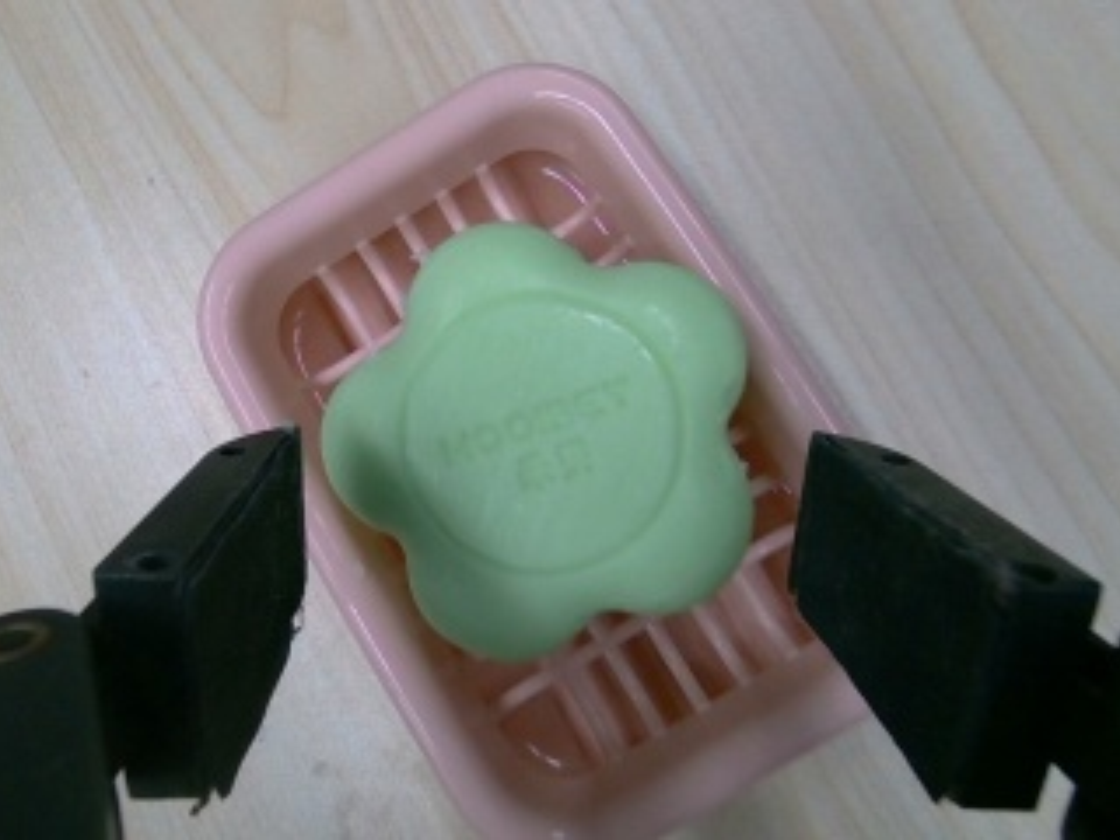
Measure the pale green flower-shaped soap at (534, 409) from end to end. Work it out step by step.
Real span: about 6.1 cm
Endpoints: (526, 230), (545, 653)
Apparent span = sqrt((545 - 526)^2 + (653 - 230)^2) = 423 px
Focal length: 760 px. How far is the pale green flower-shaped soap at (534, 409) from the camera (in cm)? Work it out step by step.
Depth = focal length * real span / apparent span = 760 * 6.1 / 423 = 11.0 cm
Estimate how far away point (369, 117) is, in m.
0.166
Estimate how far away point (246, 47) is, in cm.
17.0
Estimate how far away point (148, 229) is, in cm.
17.0
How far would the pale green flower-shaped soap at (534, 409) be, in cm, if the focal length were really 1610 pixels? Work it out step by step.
Depth = focal length * real span / apparent span = 1610 * 6.1 / 423 = 23.2 cm
